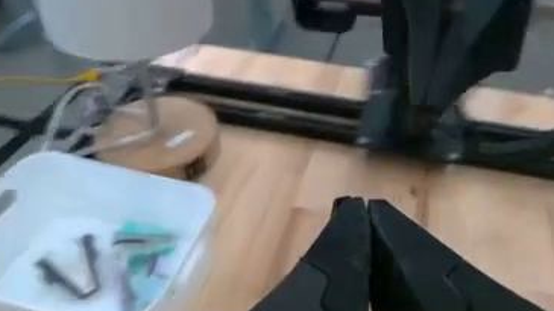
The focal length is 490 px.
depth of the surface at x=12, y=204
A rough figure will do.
48 cm.

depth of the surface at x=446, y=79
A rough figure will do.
19 cm.

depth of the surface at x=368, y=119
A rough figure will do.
61 cm.

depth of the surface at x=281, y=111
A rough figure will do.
65 cm.

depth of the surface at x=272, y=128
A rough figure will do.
64 cm.

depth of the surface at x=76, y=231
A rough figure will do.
50 cm.

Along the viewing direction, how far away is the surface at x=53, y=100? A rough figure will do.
220 cm.

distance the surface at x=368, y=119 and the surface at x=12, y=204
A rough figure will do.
39 cm.

